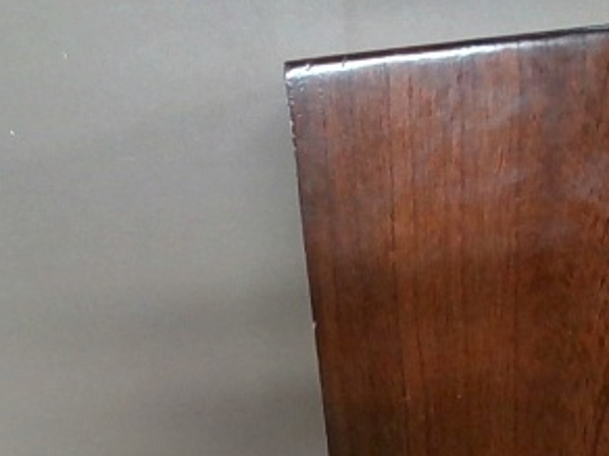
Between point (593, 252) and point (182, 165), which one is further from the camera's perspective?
point (182, 165)

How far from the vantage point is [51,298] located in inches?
22.40

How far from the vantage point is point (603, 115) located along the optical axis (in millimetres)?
337

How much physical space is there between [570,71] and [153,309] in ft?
1.11

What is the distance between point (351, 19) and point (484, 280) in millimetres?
252

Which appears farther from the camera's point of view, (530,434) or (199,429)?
(199,429)

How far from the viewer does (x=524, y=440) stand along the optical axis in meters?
0.36

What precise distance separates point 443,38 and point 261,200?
161 mm

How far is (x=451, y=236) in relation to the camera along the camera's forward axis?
346 millimetres

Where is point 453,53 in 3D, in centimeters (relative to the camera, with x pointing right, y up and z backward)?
(6.1, 7.1, -33.7)

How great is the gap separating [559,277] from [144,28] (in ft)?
1.08

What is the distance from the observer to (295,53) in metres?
0.54

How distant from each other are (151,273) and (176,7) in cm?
18.0

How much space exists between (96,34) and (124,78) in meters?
0.03

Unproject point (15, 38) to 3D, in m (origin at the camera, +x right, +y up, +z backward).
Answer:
(-0.192, 0.125, -0.545)

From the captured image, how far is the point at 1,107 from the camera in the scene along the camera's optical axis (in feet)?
1.81

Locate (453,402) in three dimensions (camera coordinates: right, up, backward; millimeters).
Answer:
(66, -78, -356)

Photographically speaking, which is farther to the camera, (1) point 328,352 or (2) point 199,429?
(2) point 199,429

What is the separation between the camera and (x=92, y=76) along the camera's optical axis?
0.55 meters

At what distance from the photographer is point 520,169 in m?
0.34

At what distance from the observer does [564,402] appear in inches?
13.97
